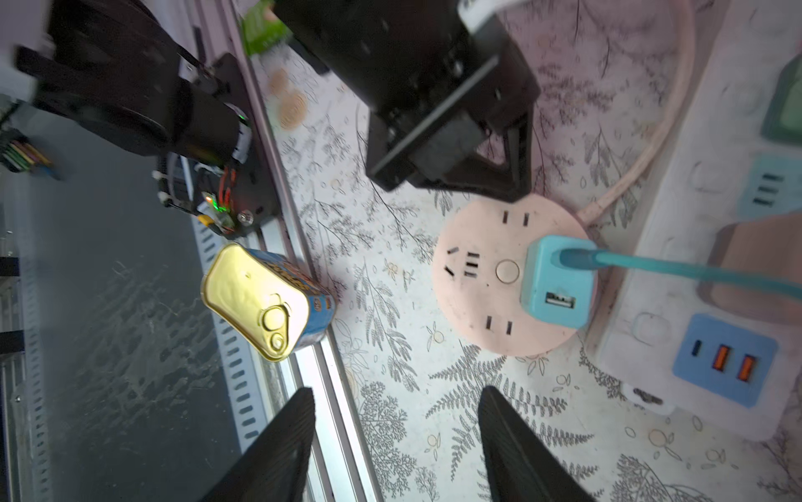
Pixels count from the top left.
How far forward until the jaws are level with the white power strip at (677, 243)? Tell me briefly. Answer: 0.074 meters ahead.
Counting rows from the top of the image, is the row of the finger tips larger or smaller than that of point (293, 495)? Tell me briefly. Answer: The row number is smaller for the finger tips.
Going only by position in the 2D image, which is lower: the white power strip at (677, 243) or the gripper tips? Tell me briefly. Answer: The gripper tips are lower in the 2D image.
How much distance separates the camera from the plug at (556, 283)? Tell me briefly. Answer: 0.134 meters.
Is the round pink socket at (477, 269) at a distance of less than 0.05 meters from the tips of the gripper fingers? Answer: no
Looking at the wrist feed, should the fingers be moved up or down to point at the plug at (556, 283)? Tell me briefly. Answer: The gripper should go up.
